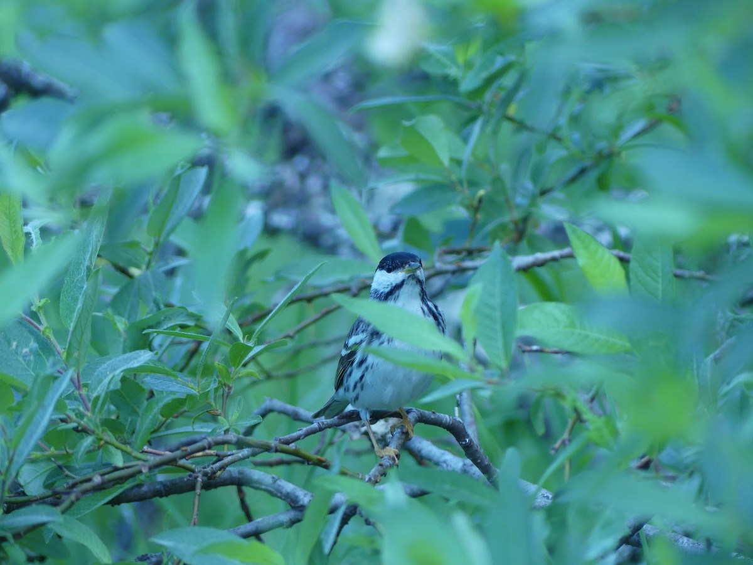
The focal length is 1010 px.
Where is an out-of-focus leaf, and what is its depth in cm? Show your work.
Location: (117, 147)
Edges: (49, 154), (200, 143)
Size in the image = √((200 - 49)² + (154 - 143)²) = 151 px
Actual size ≈ 4.4 cm
Depth = focal length × actual size / size in the image = 1010 × 4.4 / 151 = 29.4 cm
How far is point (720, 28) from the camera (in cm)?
30.8
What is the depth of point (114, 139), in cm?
29.2
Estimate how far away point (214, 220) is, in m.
0.31
